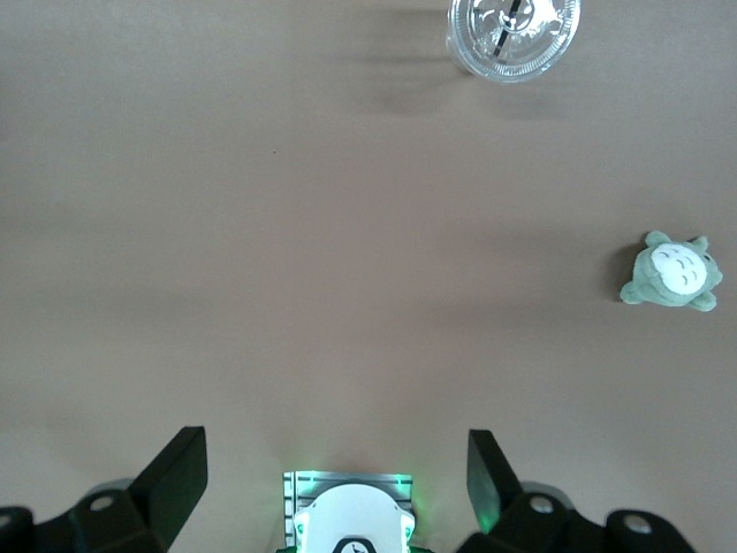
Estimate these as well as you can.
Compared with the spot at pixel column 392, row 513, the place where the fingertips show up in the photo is higher.
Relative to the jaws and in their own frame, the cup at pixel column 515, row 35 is 127 mm to the right, 230 mm up and 214 mm forward.
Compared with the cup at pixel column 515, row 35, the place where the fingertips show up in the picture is lower.
